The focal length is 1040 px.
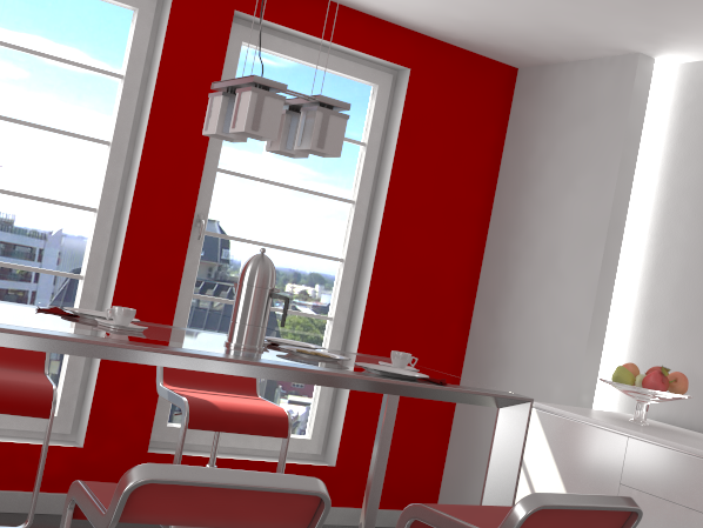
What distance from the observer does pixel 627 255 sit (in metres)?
5.09

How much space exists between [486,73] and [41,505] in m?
3.12

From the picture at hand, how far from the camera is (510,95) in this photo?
5.78 m

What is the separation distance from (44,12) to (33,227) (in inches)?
37.0

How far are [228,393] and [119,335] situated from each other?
143 cm

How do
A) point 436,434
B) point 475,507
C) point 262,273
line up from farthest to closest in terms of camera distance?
point 436,434
point 262,273
point 475,507

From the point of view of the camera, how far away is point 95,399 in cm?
478

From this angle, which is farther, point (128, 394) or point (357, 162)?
point (357, 162)

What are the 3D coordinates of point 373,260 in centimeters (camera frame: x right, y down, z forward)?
(12, -2, 543)

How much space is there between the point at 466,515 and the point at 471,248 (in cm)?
336

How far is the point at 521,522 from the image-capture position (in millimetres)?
2234

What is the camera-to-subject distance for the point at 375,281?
17.8 ft

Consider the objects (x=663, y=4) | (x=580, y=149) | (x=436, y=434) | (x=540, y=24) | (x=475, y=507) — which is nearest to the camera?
(x=475, y=507)

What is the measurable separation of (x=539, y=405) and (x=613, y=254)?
96cm

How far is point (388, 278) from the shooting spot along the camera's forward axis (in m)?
5.48

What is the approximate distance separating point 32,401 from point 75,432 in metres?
1.62

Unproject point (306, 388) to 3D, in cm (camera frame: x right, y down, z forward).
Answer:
(-23, 64, 543)

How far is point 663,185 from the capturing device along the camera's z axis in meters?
4.96

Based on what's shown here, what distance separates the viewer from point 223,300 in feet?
17.0

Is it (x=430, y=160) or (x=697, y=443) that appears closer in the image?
(x=697, y=443)

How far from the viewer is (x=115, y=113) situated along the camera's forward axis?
15.9ft

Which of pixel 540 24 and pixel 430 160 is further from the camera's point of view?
pixel 430 160

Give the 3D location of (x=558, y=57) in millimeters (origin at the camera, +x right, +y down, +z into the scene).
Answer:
(1081, -1079, 5365)
